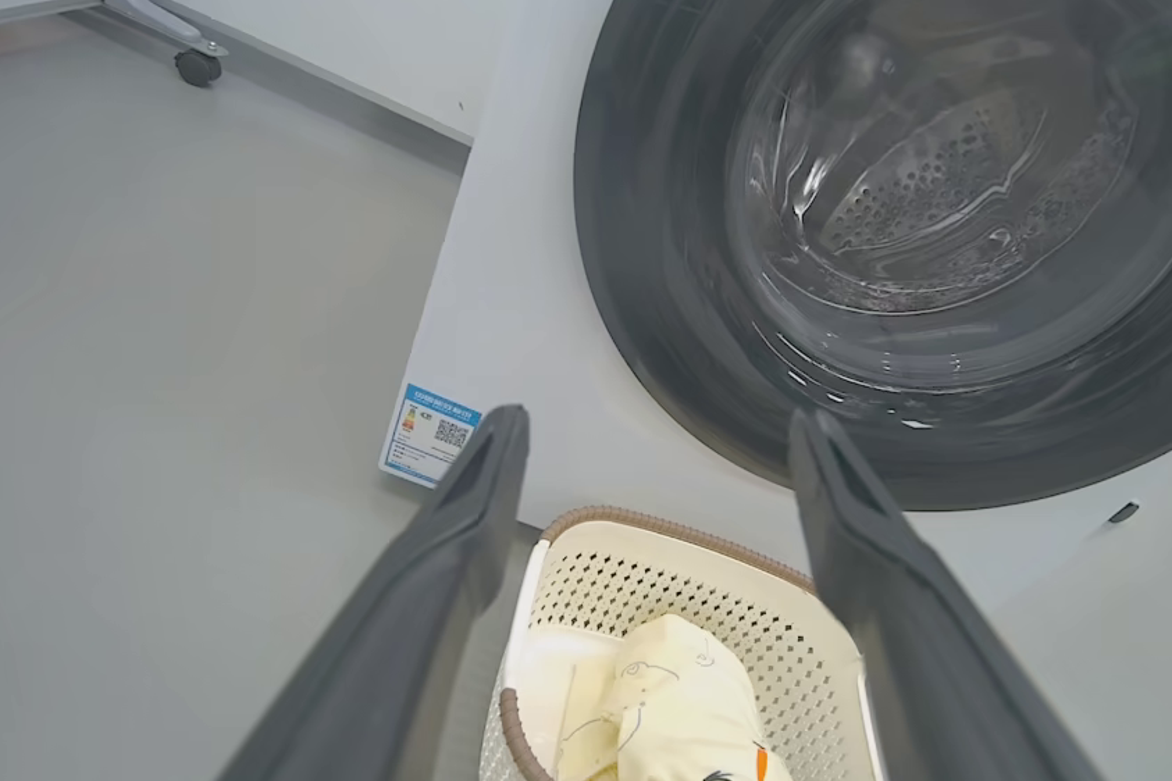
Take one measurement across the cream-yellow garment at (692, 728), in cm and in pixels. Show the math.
Real size ≈ 15.1 cm
Edges: (568, 703), (766, 744)
Apparent size = √((766 - 568)² + (744 - 703)²) = 202 px
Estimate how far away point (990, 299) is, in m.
0.487
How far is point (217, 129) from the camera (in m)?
0.941
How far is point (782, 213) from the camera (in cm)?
45.9
